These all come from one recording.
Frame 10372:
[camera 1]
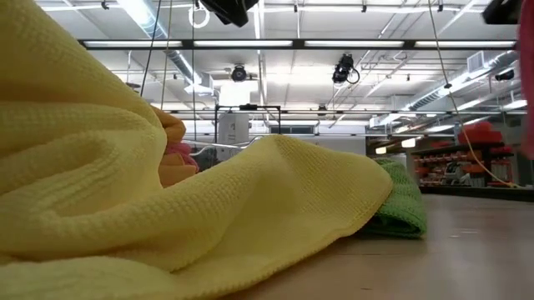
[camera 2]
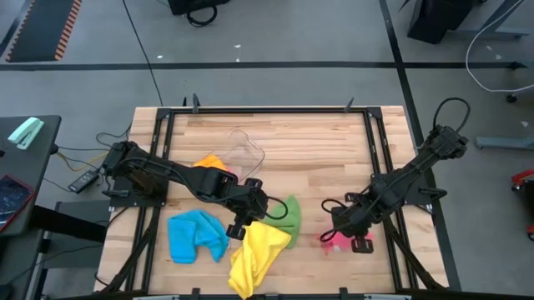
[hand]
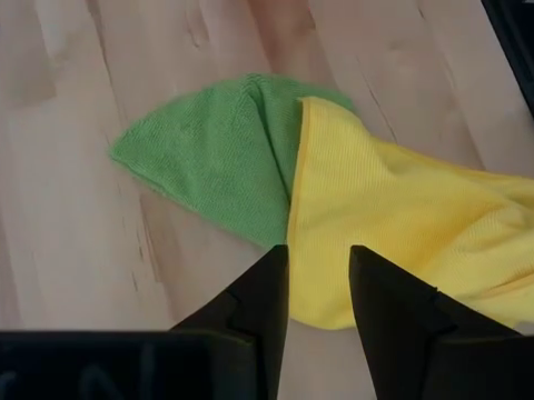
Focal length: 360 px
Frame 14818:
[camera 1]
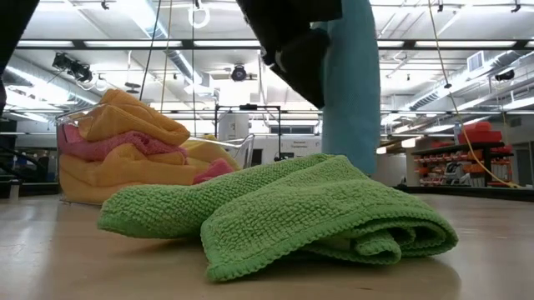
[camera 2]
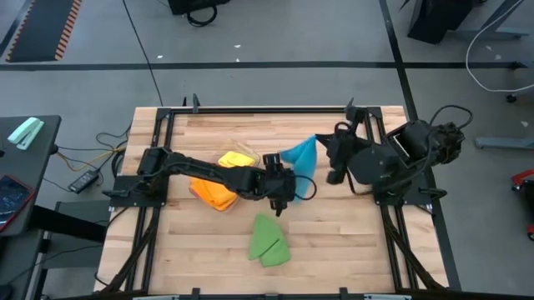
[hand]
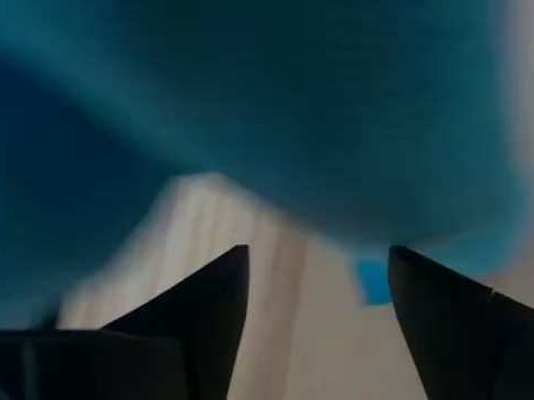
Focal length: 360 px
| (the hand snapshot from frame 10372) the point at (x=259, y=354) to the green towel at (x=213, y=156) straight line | 226 millimetres |
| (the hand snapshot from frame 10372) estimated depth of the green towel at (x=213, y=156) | 273 millimetres |
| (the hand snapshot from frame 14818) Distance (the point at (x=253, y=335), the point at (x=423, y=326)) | 194 millimetres |
